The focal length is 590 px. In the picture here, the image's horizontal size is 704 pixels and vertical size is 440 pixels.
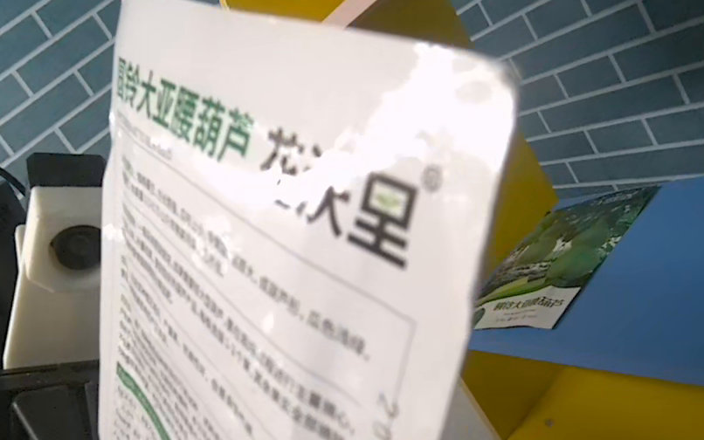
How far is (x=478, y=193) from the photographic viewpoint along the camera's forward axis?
2.52 inches

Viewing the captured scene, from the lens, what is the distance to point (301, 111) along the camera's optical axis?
0.267 feet

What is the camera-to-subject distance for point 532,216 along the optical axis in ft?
2.058

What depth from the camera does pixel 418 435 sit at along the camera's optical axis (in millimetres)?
71

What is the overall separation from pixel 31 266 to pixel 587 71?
709mm

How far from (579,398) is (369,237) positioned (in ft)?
1.897

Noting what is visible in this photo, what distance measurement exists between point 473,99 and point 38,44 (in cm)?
80.3

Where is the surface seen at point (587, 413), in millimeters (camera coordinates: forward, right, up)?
(565, 213, -169)

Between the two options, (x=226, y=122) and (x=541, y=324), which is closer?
(x=226, y=122)

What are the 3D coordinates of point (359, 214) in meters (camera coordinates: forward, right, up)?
(0.075, 0.001, 0.000)

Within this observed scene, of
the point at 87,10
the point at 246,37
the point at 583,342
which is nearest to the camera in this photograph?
the point at 246,37

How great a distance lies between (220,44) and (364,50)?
3.2cm

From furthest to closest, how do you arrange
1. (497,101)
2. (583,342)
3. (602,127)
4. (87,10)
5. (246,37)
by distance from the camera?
(602,127), (87,10), (583,342), (246,37), (497,101)

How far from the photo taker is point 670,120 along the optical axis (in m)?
0.716

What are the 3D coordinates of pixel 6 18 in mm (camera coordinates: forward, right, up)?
(709, -435, 234)

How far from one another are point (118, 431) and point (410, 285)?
118 mm

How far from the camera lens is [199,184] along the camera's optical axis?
0.101 m

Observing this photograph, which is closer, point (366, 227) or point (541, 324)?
point (366, 227)

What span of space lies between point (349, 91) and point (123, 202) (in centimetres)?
8.2

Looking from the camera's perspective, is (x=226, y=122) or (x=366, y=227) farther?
(x=226, y=122)

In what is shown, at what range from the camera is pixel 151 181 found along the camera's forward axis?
0.387ft

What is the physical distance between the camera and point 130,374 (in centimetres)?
14.3

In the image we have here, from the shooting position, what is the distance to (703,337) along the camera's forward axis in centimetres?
36.8
